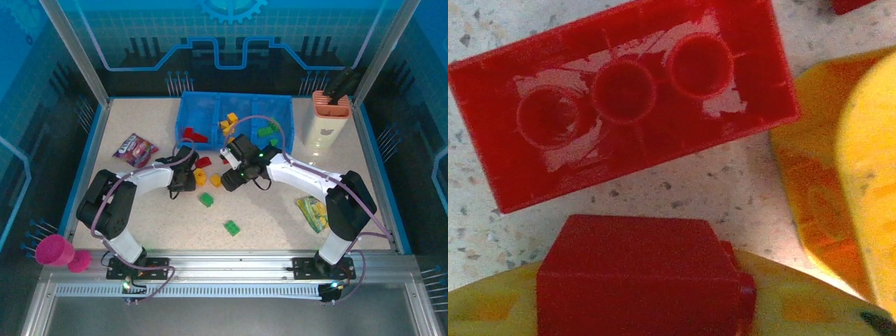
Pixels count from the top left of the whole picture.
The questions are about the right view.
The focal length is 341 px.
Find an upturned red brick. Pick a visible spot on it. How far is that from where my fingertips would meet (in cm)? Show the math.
Where the fingertips would meet: pixel (642, 274), depth: about 9.3 cm
Upturned red brick: pixel (621, 84), depth: about 6.8 cm
Ahead = object depth - fingertip depth = 6.8 - 9.3 = -2.5 cm
Right of the fingertips: about -0.5 cm
Down from the fingertips: about -4.7 cm
Total distance = sqrt(ahead^2 + right^2 + down^2) = sqrt((-2.5)^2 + (-0.5)^2 + (-4.7)^2) = 5.3 cm
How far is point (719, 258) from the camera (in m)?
0.073
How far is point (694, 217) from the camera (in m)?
0.094
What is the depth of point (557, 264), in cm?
6.8
